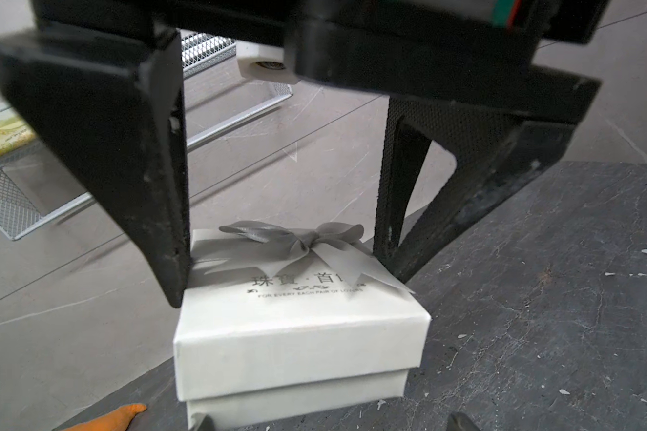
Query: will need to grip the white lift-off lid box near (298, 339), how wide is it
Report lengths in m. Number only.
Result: 0.074
